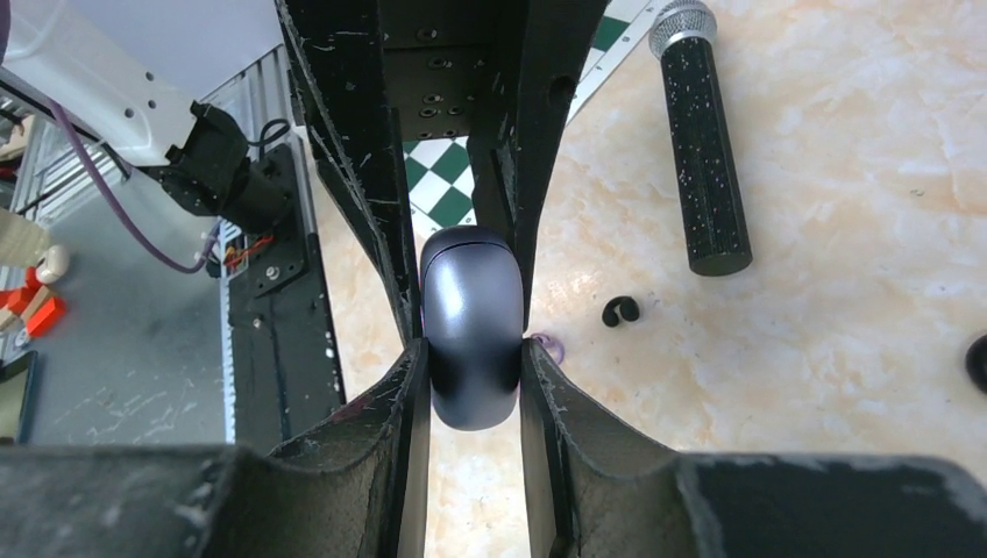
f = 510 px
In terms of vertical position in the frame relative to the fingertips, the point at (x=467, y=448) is further down.
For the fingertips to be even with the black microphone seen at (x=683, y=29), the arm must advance 31.4 cm.
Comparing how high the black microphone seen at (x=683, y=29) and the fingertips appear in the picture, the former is higher.
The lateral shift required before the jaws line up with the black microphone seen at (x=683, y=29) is 15.0 cm to the right.
